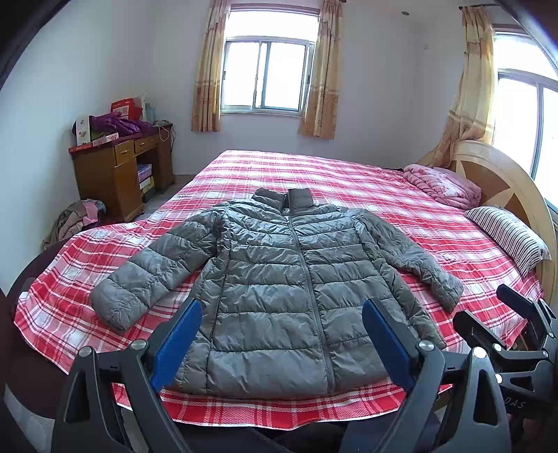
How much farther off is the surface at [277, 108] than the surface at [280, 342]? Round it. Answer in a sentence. My estimate is 1.8m.
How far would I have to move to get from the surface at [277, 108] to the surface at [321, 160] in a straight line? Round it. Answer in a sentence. The distance is about 1.1m.
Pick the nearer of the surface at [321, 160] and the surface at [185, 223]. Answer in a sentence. That would be the surface at [185, 223].
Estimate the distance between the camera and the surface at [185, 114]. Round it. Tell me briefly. Looks like 2.0m.
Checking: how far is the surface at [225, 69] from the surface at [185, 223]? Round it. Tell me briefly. 2.4m
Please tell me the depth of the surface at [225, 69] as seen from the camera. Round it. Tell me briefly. About 1.8m from the camera.
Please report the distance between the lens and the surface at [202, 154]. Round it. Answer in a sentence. It's about 2.3m away.
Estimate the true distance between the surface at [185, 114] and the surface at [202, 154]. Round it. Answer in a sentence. I get 0.5m.
